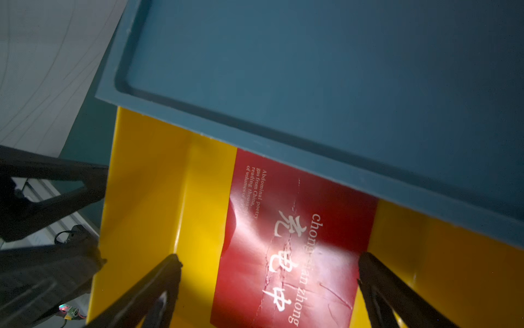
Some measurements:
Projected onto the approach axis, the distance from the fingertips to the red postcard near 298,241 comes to 0.033 metres.
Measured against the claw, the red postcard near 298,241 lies right.
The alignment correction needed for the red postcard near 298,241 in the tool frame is 0.023 metres right and 0.021 metres down.
